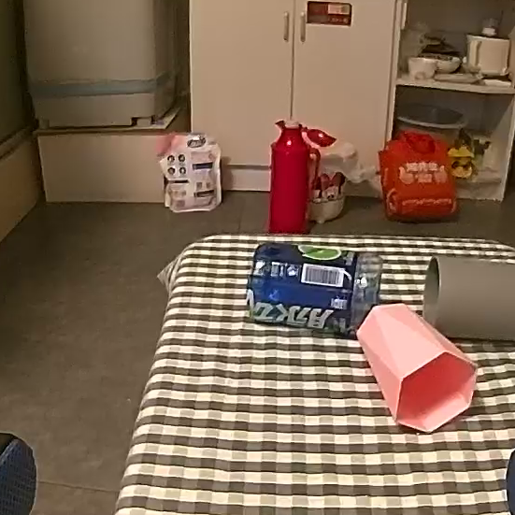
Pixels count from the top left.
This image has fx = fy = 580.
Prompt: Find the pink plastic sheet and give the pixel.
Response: I'd need a view that shows the pink plastic sheet, and this one doesn't.

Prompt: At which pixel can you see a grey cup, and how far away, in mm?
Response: (483,297), 460 millimetres

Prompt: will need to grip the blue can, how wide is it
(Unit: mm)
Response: About 76 millimetres across.

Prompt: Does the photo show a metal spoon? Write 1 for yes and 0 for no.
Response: 0

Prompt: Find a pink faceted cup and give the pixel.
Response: (418,377)

